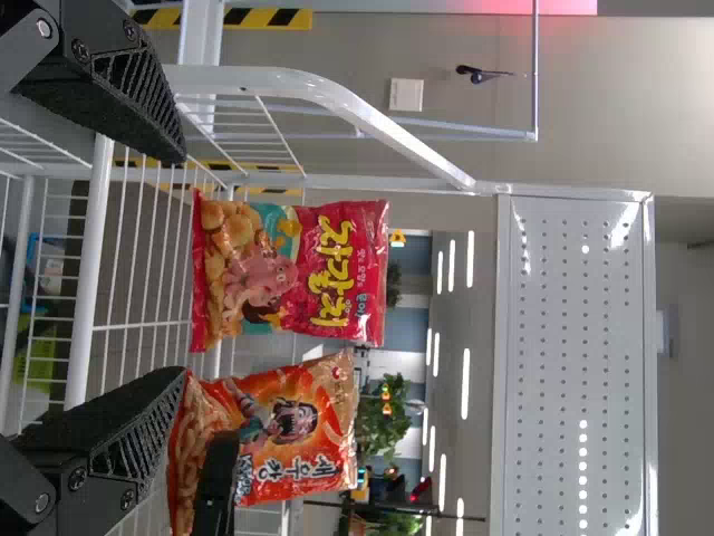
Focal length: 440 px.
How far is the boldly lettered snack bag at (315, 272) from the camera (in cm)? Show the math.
True size ≈ 21.4 cm
Edges: (194, 271), (385, 274)
Apparent size = √((385 − 194)² + (274 − 271)²) = 191 px
Depth = focal length × true size ÷ apparent size = 440 × 21.4 ÷ 191 = 49.3 cm
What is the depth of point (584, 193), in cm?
53.7
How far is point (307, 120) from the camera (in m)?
1.573
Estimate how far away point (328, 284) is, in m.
0.481
